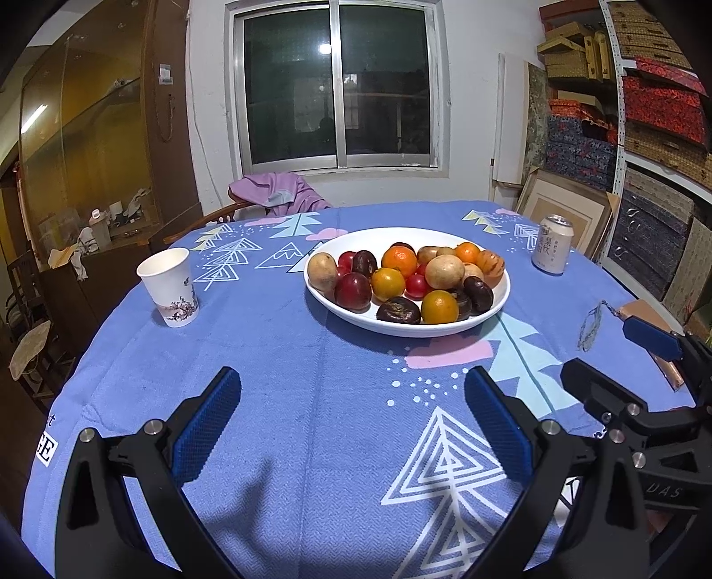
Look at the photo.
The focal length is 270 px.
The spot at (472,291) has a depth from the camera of 26 centimeters.
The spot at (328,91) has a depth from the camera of 118 centimeters.
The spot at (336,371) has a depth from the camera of 24 centimeters.
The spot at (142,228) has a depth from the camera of 93 centimeters.
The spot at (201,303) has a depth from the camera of 34 centimeters.
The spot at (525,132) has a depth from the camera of 116 centimeters.
